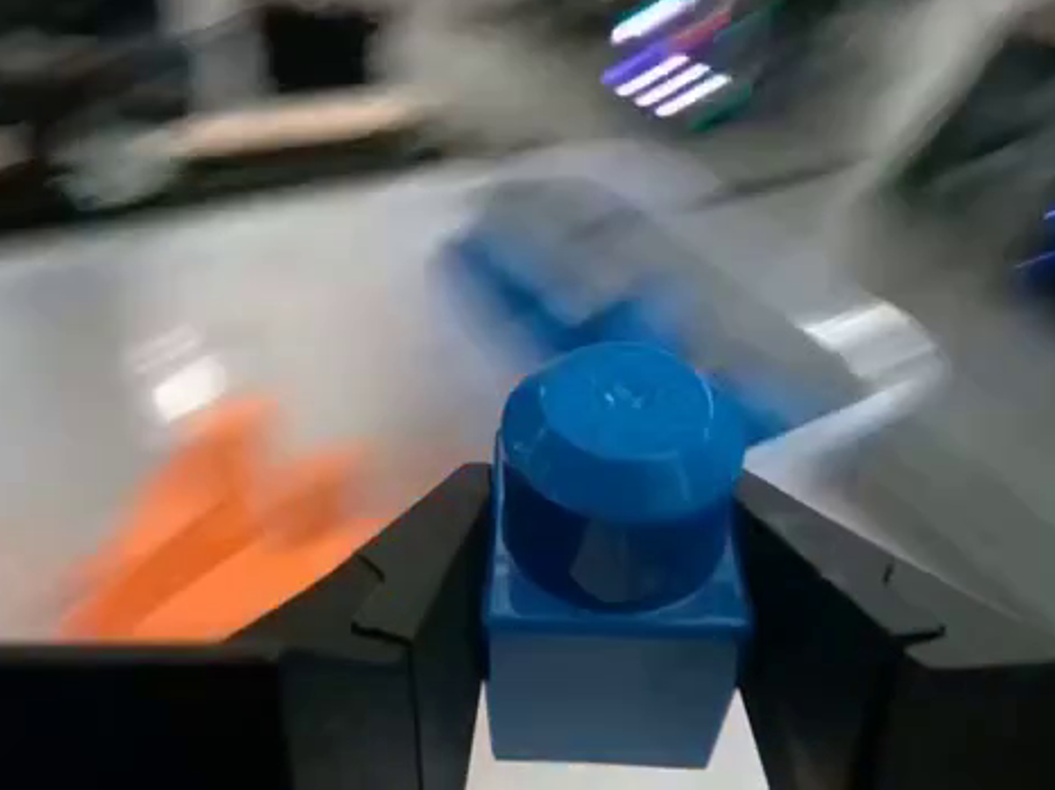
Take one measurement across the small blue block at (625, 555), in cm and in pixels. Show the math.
Physical span ≈ 2.9 cm
Opposite edges: (492, 555), (736, 555)
Span in pixels = 736 − 492 = 244 px
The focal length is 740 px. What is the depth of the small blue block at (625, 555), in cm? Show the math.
Depth = focal length × physical span / span in pixels = 740 × 2.9 / 244 = 8.8 cm
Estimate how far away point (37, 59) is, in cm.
38.7
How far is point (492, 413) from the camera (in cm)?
49.3
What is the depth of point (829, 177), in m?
2.820
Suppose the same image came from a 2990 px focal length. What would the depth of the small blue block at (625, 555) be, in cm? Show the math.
Depth = focal length × physical span / span in pixels = 2990 × 2.9 / 244 = 35.5 cm
